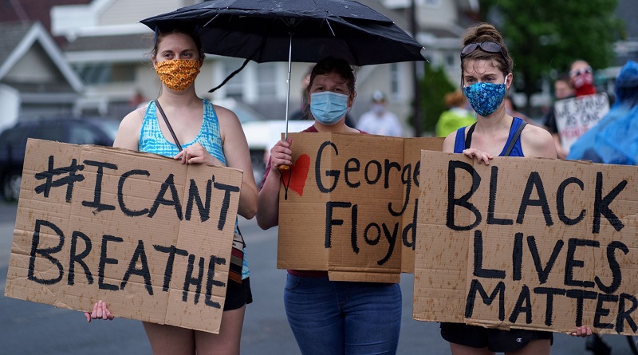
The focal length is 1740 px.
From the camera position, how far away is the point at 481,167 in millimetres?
7262

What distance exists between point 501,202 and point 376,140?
1.08 meters

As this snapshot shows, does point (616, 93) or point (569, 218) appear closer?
point (569, 218)

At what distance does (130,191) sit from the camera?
7340 millimetres

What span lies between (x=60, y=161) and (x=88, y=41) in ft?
219

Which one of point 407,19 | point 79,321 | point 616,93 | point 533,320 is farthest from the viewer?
point 407,19

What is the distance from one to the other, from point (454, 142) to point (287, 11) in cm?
97

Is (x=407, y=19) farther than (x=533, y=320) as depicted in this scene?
Yes

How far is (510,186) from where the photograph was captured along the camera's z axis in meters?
7.25

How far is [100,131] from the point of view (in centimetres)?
3900

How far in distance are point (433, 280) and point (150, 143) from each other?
1.36m

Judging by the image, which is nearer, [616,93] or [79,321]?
[616,93]

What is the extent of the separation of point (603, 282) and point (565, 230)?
263 millimetres

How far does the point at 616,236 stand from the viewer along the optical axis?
718 centimetres

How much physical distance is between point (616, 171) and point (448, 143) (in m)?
0.87

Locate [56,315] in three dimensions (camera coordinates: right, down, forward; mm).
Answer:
(-2566, 1347, 16984)

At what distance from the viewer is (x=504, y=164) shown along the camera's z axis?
725 cm

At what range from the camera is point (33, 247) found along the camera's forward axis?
7332 millimetres

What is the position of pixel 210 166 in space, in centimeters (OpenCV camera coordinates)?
(-45, -5, 727)

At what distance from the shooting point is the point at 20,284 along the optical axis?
24.2ft

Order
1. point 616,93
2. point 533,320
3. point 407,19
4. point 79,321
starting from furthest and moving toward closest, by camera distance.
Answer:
point 407,19
point 79,321
point 616,93
point 533,320

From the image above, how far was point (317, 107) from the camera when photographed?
326 inches

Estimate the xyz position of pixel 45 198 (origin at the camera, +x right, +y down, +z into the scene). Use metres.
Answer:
(-1.16, 0.09, 7.36)
